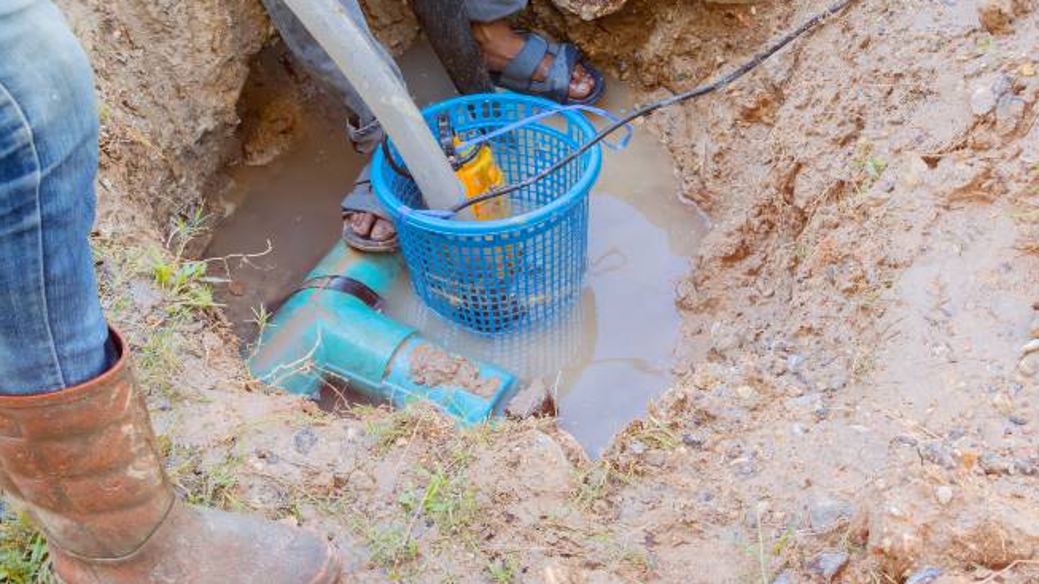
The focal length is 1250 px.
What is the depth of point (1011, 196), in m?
1.434
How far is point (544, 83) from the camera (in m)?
2.167
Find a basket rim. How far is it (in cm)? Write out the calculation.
Location: (487, 225)
Endpoints: (381, 201), (600, 158)
Size in pixels = sqrt((600 - 381)^2 + (201 - 158)^2) = 223 px
True size: about 30.7 cm
Depth = focal length * true size / size in pixels = 1250 * 30.7 / 223 = 172.1 cm
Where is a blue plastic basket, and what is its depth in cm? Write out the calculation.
Location: (505, 247)
Endpoints: (466, 327), (537, 101)
Size in pixels = sqrt((537 - 466)^2 + (327 - 101)^2) = 237 px
True size: about 34.7 cm
Depth = focal length * true size / size in pixels = 1250 * 34.7 / 237 = 183.0 cm
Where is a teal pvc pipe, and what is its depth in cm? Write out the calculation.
Location: (369, 347)
Endpoints: (274, 312), (506, 395)
Size in pixels = sqrt((506 - 274)^2 + (395 - 312)^2) = 246 px
True size: about 34.1 cm
Depth = focal length * true size / size in pixels = 1250 * 34.1 / 246 = 173.3 cm
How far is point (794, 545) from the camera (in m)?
1.252
